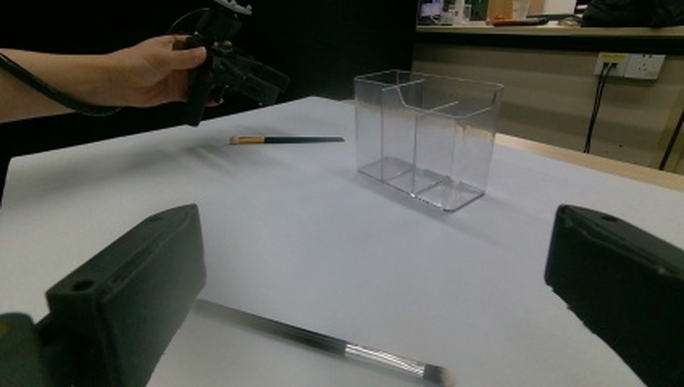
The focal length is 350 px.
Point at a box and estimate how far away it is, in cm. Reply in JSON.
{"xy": [428, 136], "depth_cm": 29.2}
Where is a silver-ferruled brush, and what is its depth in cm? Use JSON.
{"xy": [323, 342], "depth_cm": 18.7}
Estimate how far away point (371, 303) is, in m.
0.215
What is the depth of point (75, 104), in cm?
36.0
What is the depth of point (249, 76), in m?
0.397
